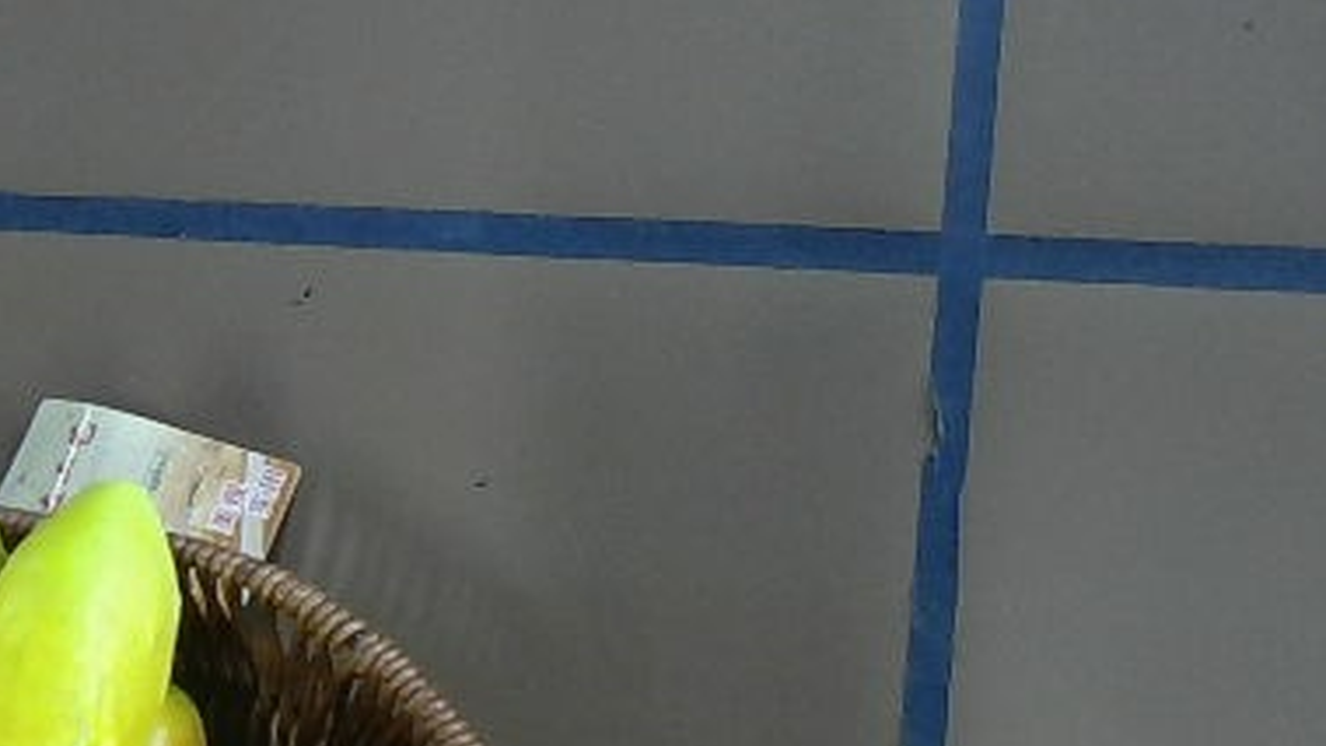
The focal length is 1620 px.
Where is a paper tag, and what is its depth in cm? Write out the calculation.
Location: (222, 492)
Endpoints: (18, 450), (289, 502)
Apparent size = √((289 - 18)² + (502 - 450)²) = 276 px
Actual size ≈ 7.1 cm
Depth = focal length · actual size / apparent size = 1620 · 7.1 / 276 = 41.7 cm
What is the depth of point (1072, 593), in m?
0.36
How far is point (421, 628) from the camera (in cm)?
38.4
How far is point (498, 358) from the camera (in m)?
0.39
